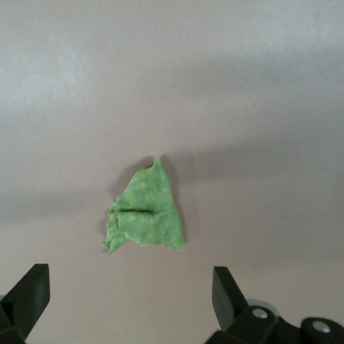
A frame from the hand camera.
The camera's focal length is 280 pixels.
**Determine whether the gripper is lined up with the lettuce at column 146, row 210 to a tolerance of 2.9 cm.**
yes

**How far does the arm still need to advance before the fingertips are even with the lettuce at column 146, row 210, in centimeters?**
14.4 cm

